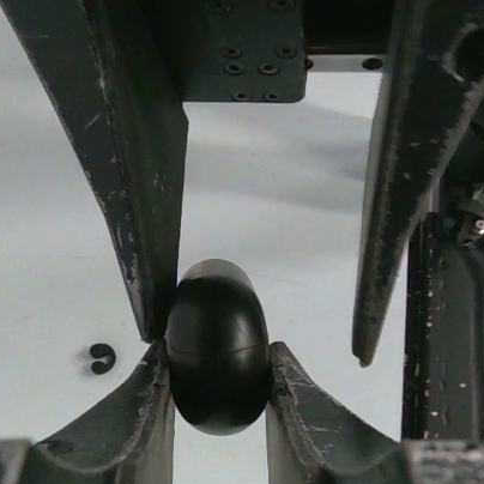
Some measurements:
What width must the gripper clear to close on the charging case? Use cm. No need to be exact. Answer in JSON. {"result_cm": 2}
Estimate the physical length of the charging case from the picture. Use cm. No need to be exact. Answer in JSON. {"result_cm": 4}
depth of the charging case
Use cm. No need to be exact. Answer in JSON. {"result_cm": 11}
